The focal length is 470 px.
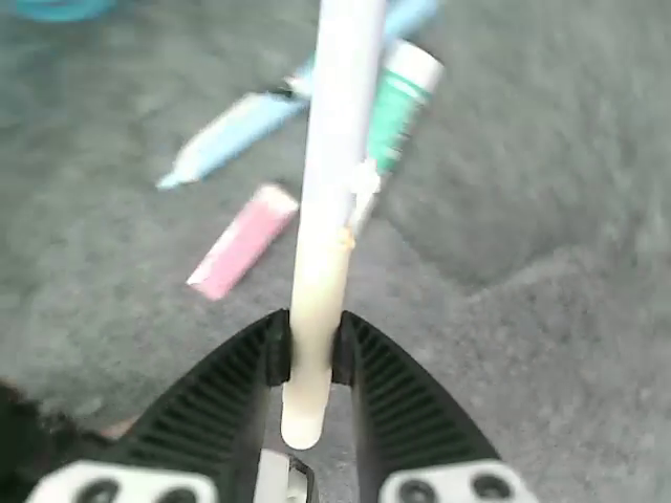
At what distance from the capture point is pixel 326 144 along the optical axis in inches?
4.31

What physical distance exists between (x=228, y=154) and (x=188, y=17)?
0.057m

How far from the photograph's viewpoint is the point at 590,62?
0.690ft

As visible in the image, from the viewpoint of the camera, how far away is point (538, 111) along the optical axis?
21.5cm

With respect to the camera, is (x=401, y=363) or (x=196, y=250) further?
(x=196, y=250)

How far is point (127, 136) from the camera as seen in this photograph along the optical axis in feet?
0.687

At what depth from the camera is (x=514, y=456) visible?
0.866 feet

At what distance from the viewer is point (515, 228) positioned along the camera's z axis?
0.754 feet

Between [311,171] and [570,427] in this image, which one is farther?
[570,427]

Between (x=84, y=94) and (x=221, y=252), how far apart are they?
0.089 meters

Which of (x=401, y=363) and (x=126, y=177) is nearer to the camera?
(x=401, y=363)

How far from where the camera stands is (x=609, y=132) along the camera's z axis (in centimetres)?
21.9

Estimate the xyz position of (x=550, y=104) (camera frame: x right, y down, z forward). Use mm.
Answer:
(93, -67, 214)

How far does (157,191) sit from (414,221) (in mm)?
120

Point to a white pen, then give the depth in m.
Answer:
(330,178), 0.113 m

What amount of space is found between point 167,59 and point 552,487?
0.979ft

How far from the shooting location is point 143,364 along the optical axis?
0.786ft

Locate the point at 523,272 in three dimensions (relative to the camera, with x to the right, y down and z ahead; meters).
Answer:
(0.089, 0.010, 0.236)
